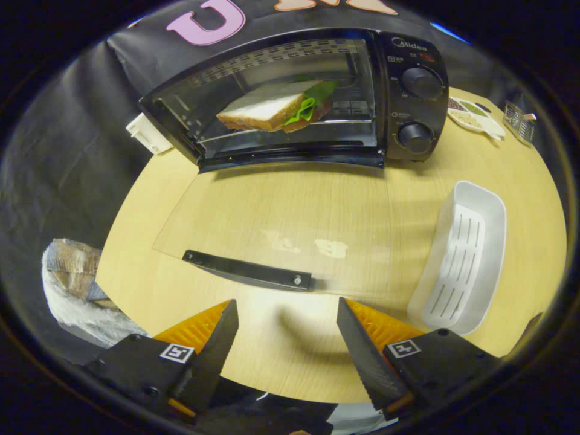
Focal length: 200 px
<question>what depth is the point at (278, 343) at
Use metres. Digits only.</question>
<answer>0.179</answer>
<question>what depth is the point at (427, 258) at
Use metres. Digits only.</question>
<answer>0.176</answer>
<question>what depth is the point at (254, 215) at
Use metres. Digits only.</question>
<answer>0.264</answer>
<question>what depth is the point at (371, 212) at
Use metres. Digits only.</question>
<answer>0.217</answer>
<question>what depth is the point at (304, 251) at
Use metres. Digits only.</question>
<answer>0.225</answer>
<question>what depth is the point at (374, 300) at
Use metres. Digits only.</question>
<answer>0.178</answer>
